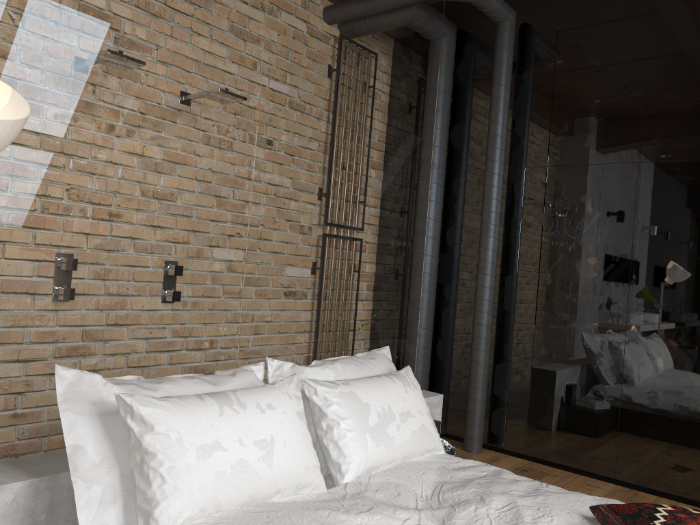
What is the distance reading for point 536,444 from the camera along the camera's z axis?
4105 millimetres

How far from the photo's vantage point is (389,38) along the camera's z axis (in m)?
3.32

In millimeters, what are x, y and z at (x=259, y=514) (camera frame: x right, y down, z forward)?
(-267, 742, 1785)

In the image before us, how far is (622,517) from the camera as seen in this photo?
74.3 inches

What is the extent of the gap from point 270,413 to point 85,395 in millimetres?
576

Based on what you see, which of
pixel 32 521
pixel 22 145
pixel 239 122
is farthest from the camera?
pixel 239 122

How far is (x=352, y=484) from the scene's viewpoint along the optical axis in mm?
2199

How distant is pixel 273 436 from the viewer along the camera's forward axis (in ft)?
6.49

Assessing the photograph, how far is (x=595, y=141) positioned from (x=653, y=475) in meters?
2.11

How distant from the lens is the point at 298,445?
2.05 meters

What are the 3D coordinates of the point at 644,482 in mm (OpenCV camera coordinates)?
(1780, 1334, 3667)

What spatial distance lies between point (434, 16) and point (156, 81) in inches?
80.0

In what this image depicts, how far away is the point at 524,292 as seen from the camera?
4.23 metres

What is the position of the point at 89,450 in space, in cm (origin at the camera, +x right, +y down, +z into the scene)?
(-75, 54, 174)

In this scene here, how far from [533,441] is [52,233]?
3.35 metres

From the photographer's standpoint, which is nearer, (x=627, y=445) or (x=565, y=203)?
(x=627, y=445)

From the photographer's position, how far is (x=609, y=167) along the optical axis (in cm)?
391

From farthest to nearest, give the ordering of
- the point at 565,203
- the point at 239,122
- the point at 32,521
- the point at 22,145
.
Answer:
the point at 565,203
the point at 239,122
the point at 22,145
the point at 32,521

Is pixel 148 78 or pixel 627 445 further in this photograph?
pixel 627 445

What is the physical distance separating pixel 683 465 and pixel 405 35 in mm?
2961

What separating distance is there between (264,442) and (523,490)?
1007 millimetres

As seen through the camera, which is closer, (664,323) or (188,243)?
(188,243)

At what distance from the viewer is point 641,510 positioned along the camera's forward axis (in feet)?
6.13
